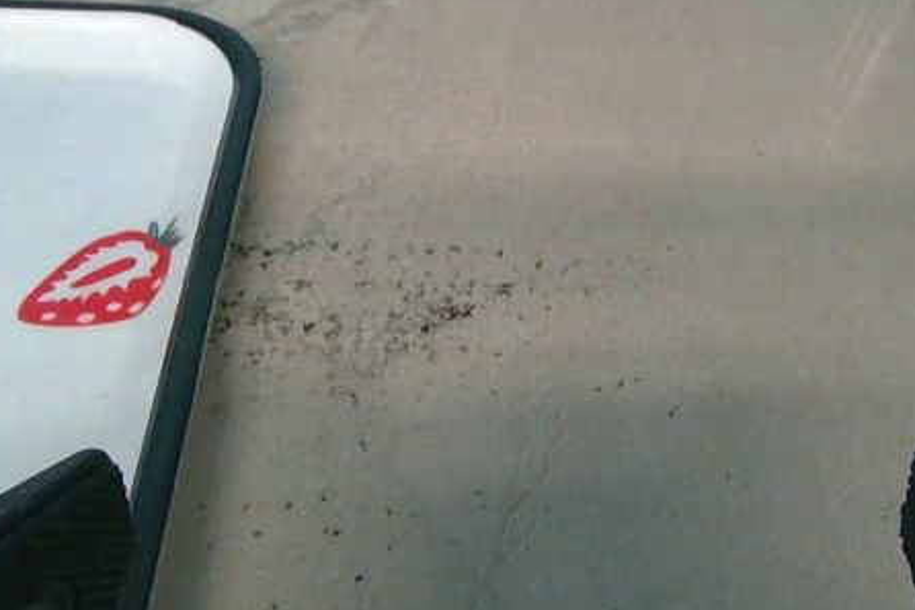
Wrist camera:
To nudge the white-dotted red strawberry at column 113, row 278 with the gripper, which way should the gripper head, left or right, from the camera's view?
A) left
B) right
A)

If I pad the canvas so the white-dotted red strawberry at column 113, row 278 ends up centred, which side needs no padding, left or right?
A) left
B) right
B)

